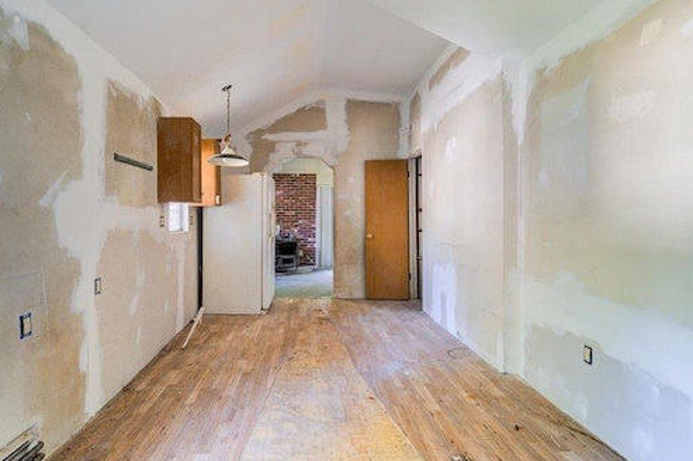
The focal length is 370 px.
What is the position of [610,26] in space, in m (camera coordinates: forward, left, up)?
(2.07, -1.45, 1.13)

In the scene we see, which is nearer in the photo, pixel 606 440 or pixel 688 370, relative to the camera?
pixel 688 370

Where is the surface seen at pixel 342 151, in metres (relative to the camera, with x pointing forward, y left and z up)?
(5.81, 0.08, 1.26)

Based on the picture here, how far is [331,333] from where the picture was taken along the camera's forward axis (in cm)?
416

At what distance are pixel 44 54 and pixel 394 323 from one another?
4.03m

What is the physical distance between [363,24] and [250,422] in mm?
3410

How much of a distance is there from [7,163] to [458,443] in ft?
8.86

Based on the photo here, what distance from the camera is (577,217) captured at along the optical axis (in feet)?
7.78

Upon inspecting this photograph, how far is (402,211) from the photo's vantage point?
5.70 m

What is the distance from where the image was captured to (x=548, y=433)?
231 centimetres

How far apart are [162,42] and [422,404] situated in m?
3.12

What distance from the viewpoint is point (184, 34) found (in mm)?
2572

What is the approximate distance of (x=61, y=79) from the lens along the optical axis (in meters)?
1.98

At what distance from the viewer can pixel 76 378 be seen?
2182 mm

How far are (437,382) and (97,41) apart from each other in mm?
3382

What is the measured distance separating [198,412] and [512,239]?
259 centimetres

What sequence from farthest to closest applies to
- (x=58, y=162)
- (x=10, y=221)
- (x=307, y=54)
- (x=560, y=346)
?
(x=307, y=54) → (x=560, y=346) → (x=58, y=162) → (x=10, y=221)

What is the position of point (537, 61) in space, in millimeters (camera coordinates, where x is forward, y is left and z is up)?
(2678, -1362, 1219)

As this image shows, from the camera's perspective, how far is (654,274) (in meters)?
1.88

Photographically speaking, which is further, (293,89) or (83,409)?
(293,89)

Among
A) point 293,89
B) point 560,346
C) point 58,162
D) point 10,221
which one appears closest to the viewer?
point 10,221

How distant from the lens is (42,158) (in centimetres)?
186

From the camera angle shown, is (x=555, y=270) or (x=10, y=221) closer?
(x=10, y=221)
